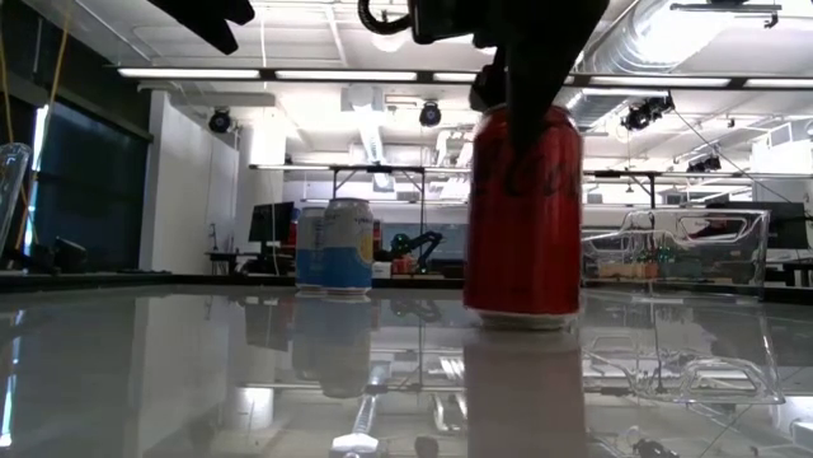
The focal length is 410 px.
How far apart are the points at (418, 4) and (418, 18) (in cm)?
1.5
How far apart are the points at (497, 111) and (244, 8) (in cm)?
17.4
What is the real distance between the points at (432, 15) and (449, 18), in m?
0.012
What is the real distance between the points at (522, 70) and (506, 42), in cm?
2.2
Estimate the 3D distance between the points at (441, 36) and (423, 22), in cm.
2.2
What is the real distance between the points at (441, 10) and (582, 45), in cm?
9.9
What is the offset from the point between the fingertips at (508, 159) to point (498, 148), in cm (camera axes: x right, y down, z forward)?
0.1, -1.3, 3.1
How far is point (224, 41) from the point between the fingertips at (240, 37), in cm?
3.6
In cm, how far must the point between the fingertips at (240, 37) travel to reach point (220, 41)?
3.6
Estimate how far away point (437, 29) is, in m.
0.288
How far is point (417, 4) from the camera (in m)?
0.258
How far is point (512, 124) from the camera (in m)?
0.225
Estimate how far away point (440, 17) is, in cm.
27.6
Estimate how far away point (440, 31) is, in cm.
29.0
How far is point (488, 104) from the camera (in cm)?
30.4
